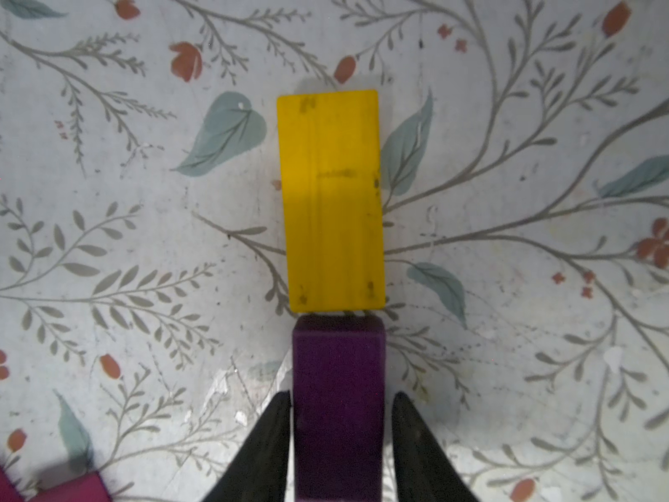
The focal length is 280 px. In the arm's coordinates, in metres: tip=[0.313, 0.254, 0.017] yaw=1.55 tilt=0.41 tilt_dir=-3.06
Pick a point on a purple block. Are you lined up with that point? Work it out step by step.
Purple block: pixel (338, 403)
Where the gripper would land: (344, 409)
Gap right in the image ≈ -0.002 m
Gap up in the image ≈ 0.007 m
Image right, in the arm's axes = (cos(yaw), sin(yaw)) = (cos(1.55), sin(1.55)) = (0.021, 1.000)
Image up, in the arm's axes = (-sin(yaw), cos(yaw)) = (-1.000, 0.021)
Move = gap right × image right + gap up × image up = -0.002 × (0.021, 1.000) + 0.007 × (-1.000, 0.021) = (-0.007, -0.002) m
Goal = tip + move = (0.313, 0.254) + (-0.007, -0.002) = (0.306, 0.252) m
Distance to move = √((-0.007)² + (-0.002)²) = 0.007 m
Lined up (within 0.02 m)? 0.007 < 0.02, so yes
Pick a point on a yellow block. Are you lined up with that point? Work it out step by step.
Yellow block: pixel (332, 201)
Where the gripper would land: (344, 409)
Gap right in the image ≈ -0.003 m
Gap up in the image ≈ 0.064 m
Image right, in the arm's axes = (cos(yaw), sin(yaw)) = (cos(1.55), sin(1.55)) = (0.021, 1.000)
Image up, in the arm's axes = (-sin(yaw), cos(yaw)) = (-1.000, 0.021)
Move = gap right × image right + gap up × image up = -0.003 × (0.021, 1.000) + 0.064 × (-1.000, 0.021) = (-0.064, -0.002) m
Goal = tip + move = (0.313, 0.254) + (-0.064, -0.002) = (0.249, 0.252) m
Distance to move = √((-0.064)² + (-0.002)²) = 0.064 m
Lined up (within 0.02 m)? 0.064 ≥ 0.02, so no
